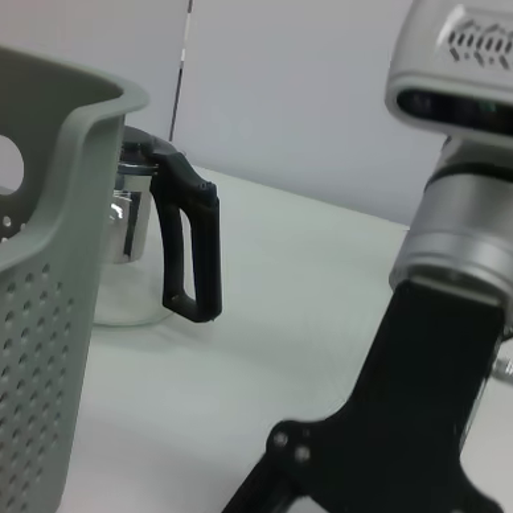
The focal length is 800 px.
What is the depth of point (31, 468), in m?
0.310
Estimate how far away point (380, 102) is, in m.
0.851
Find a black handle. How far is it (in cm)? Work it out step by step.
Position in the image: (180, 191)
Edge pixels: (180, 154), (198, 322)
Size in the image = √((198 - 180)² + (322 - 154)²) = 169 px
True size ≈ 10.9 cm
Distance = focal length × true size / size in the image = 800 × 10.9 / 169 = 51.6 cm
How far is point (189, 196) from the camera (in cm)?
49.1
